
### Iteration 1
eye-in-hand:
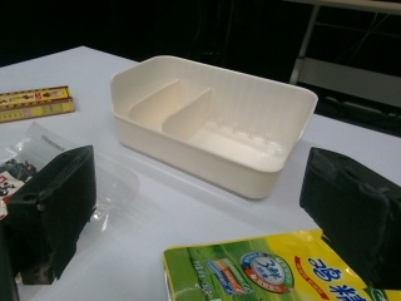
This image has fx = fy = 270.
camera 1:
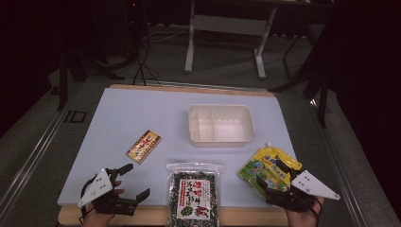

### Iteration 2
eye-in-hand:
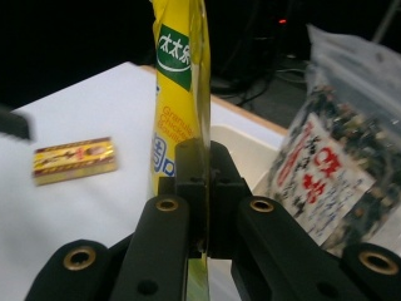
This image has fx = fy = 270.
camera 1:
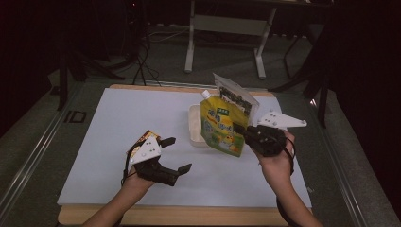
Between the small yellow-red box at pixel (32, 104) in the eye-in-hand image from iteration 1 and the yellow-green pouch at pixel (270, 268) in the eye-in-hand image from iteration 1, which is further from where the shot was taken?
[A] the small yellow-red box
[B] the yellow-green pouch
[A] the small yellow-red box

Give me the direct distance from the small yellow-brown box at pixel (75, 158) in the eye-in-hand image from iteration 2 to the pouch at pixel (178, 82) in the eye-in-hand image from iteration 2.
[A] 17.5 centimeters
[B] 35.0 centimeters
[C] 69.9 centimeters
[B] 35.0 centimeters

